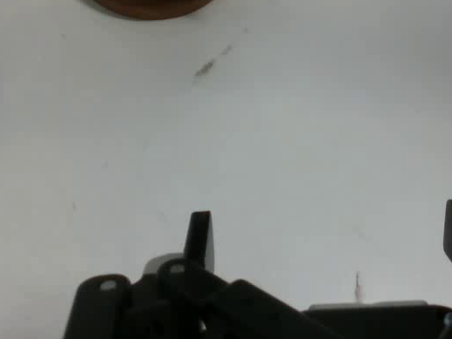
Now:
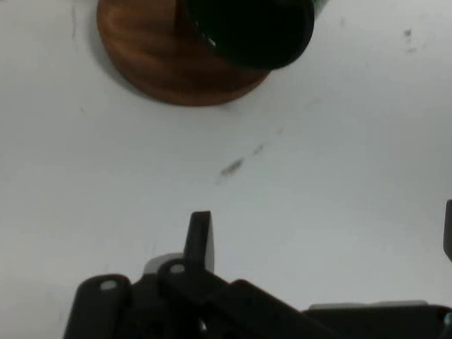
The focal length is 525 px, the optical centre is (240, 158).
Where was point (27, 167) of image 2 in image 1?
[24, 92]
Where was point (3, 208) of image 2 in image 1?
[10, 128]
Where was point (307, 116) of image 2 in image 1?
[271, 13]
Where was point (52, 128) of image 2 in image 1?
[40, 56]
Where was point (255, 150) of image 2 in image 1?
[225, 51]
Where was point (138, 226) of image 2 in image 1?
[128, 129]
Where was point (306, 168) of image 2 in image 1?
[274, 61]
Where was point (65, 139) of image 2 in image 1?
[53, 64]
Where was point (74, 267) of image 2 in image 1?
[78, 168]
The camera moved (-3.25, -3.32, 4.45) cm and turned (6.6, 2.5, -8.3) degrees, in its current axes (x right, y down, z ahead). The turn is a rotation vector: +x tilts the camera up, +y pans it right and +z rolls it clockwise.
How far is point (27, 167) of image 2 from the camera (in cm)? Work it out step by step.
Same point in image 1: (24, 92)
Lens distortion: small
Corrected for the turn = (24, 92) rotated by (-6.6, -2.5, 8.3) degrees = (7, 120)
Parallax in y = 120 - 167 = -47 px
Pixels from centre = 120 - 158 = -38 px
Depth = (focal length * move down - pixels from centre * move ahead) / parallax = (525 * (-3.32) - (-38) * 4.45) / (-47) = (-1743 - (-169.1)) / (-47) = -1573.9 / (-47) = 33.5 cm
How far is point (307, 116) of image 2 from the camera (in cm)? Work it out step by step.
Same point in image 1: (271, 13)
Lens distortion: small
Corrected for the turn = (271, 13) rotated by (-6.6, -2.5, 8.3) degrees = (263, 81)
Parallax in x = 263 - 307 = -44 px
Pixels from centre = 263 - 240 = 23 px
Depth = (focal length * move right - pixels from centre * move ahead) / parallax = (525 * (-3.25) - 23 * 4.45) / (-44) = (-1706.25 - 102.35) / (-44) = -1808.6 / (-44) = 41.1 cm
